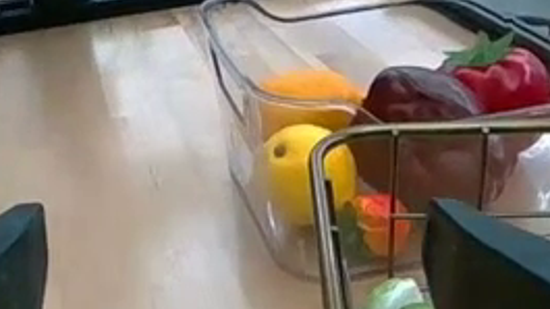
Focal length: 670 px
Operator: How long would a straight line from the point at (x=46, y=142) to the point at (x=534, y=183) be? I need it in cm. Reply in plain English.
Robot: A straight line from the point at (x=46, y=142) to the point at (x=534, y=183) would be 30.9 centimetres long.
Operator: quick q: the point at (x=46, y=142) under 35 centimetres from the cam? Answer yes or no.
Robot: no
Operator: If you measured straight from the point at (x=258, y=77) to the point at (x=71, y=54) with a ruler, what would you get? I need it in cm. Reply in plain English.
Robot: The actual distance between the point at (x=258, y=77) and the point at (x=71, y=54) is close to 18.8 centimetres.
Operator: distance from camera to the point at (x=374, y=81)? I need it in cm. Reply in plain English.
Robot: The point at (x=374, y=81) appears at a camera distance of 37.5 centimetres.
